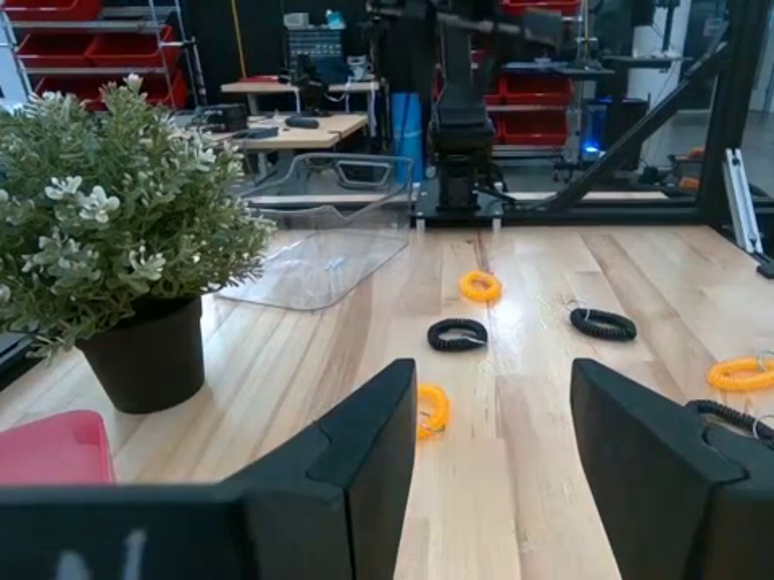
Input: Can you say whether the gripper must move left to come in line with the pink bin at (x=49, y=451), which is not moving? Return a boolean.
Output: True
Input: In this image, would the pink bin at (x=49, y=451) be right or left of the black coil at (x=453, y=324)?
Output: Left.
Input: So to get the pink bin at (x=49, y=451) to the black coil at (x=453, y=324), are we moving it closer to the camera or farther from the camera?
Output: Farther.
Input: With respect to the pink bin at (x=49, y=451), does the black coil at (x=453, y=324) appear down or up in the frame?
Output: Up.
